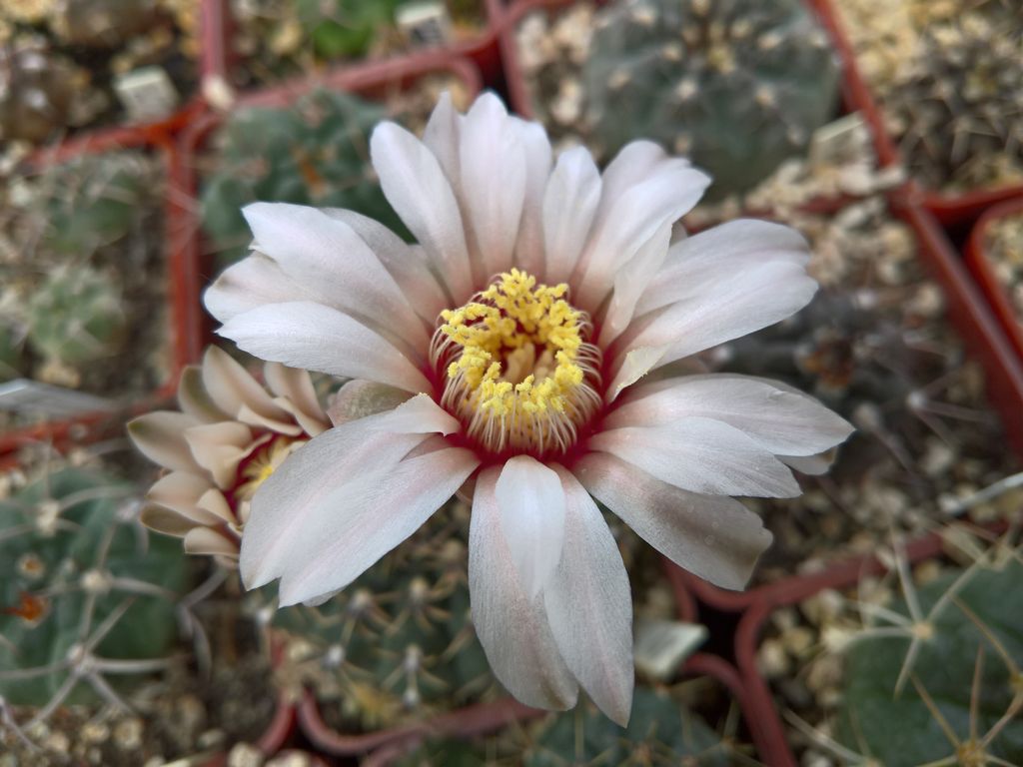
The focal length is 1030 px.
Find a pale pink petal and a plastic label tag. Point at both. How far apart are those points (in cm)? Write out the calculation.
Pale pink petal: at (592, 604), depth: about 8.6 cm
Plastic label tag: at (665, 646), depth: about 12.5 cm
Difference across the image: about 1.8 cm
Depth difference = 12.5 - 8.6 = 3.9 cm
Distance = sqrt(difference across the image^2 + depth difference^2) = sqrt(1.8^2 + 3.9^2) = 4.3 cm
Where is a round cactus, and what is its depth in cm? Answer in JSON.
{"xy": [295, 165], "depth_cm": 14.2}
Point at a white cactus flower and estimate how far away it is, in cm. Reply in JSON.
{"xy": [522, 385], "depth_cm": 9.7}
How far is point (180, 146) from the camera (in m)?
0.179
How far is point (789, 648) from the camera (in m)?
0.143
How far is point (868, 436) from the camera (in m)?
0.134
